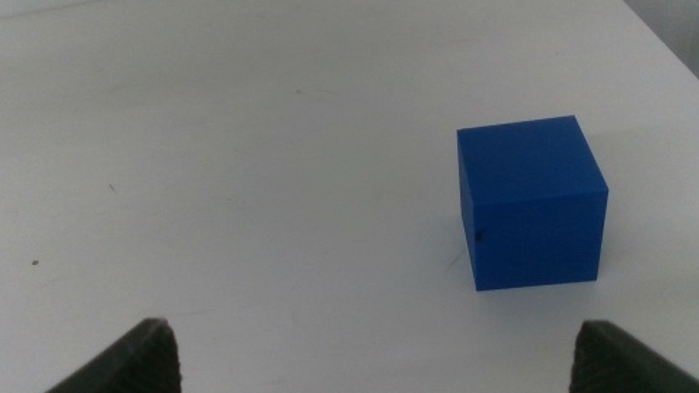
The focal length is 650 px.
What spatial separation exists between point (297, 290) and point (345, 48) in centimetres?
22.8

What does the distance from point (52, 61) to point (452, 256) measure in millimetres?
389

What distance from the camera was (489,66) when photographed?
16.50 inches

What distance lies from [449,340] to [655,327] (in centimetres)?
7.9

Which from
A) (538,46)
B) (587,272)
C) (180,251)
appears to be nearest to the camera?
(587,272)

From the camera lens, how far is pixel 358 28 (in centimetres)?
48.9

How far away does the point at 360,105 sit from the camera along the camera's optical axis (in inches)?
16.01

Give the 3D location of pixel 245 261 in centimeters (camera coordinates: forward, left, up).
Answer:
(31.6, 5.1, -3.1)

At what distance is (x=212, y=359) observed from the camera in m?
0.27

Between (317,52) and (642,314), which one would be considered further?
(317,52)

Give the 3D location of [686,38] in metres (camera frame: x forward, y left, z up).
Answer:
(0.659, -0.338, 0.159)

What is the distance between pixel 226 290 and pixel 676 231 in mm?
203

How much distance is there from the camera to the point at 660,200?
0.30 m

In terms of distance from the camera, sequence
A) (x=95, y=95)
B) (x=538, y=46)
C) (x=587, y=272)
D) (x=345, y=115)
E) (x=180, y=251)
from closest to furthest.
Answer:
1. (x=587, y=272)
2. (x=180, y=251)
3. (x=345, y=115)
4. (x=538, y=46)
5. (x=95, y=95)

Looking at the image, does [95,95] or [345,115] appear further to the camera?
[95,95]

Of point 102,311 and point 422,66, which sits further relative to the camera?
point 422,66

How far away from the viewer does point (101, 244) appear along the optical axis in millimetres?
341

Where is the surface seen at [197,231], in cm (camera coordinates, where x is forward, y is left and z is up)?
(33.8, 7.9, -1.8)

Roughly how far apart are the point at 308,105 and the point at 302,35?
0.10m

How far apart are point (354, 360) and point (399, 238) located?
71mm

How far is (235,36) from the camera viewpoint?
50.8 cm

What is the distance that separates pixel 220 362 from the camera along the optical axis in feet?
0.89

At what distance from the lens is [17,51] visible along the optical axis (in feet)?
1.80
